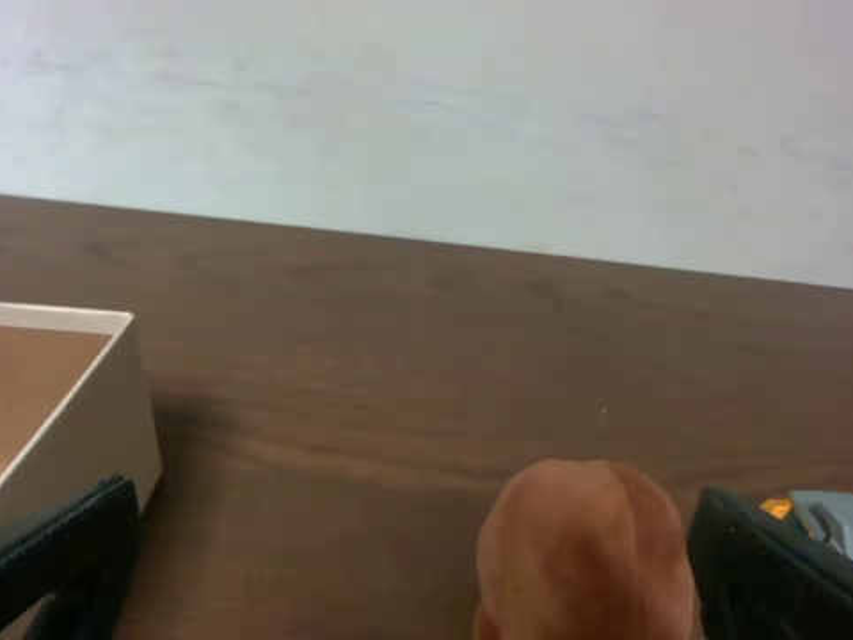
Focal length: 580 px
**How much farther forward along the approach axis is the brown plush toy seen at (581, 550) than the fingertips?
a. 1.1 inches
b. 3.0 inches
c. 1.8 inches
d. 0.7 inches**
b.

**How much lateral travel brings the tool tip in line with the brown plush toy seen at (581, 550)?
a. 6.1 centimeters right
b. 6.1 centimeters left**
a.

